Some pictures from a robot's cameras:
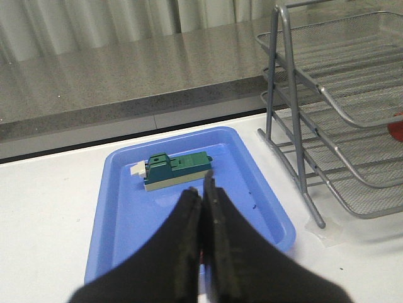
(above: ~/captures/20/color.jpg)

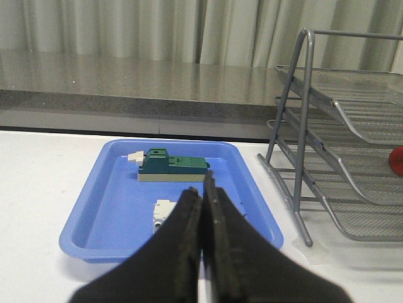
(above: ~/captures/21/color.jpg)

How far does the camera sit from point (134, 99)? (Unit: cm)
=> 67.9cm
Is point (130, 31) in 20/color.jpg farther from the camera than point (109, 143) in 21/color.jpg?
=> Yes
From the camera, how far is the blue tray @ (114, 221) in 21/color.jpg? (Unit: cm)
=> 42.8cm
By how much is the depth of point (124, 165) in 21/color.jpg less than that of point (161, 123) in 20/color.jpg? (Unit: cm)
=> 12.8cm
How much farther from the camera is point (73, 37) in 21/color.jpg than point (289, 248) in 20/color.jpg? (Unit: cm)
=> 79.7cm
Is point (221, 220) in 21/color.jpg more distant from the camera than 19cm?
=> No
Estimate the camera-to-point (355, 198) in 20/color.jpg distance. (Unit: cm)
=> 41.5cm
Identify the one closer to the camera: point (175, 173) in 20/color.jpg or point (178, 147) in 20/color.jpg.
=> Point (175, 173) in 20/color.jpg
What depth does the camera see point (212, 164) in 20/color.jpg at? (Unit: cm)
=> 57.1cm
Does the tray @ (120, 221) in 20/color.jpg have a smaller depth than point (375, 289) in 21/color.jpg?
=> No
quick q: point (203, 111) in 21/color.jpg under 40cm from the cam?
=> No
